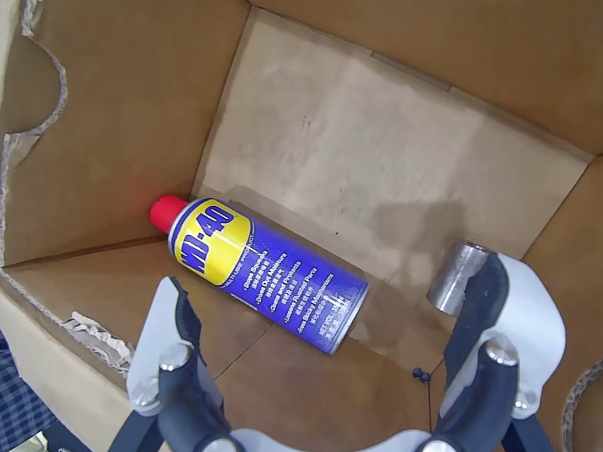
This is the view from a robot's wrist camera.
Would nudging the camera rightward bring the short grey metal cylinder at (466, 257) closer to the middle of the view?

yes

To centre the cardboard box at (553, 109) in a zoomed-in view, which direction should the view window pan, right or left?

right

